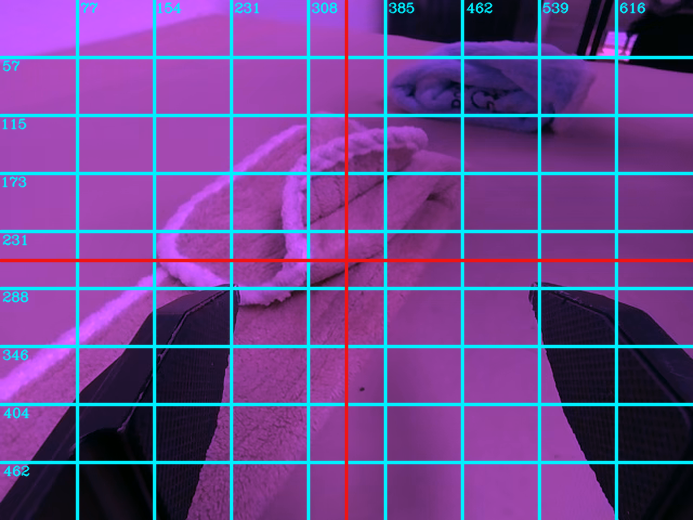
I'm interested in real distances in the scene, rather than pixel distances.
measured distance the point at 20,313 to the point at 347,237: 6 inches.
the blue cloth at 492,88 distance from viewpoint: 14 inches.
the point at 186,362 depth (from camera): 3 inches.
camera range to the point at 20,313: 7 inches.
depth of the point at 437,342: 7 inches.
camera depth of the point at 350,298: 7 inches.
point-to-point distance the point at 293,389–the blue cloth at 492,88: 12 inches.
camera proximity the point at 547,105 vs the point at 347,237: The point at 347,237.
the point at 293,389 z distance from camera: 6 inches.
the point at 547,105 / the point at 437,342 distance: 10 inches.
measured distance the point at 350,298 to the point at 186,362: 5 inches.
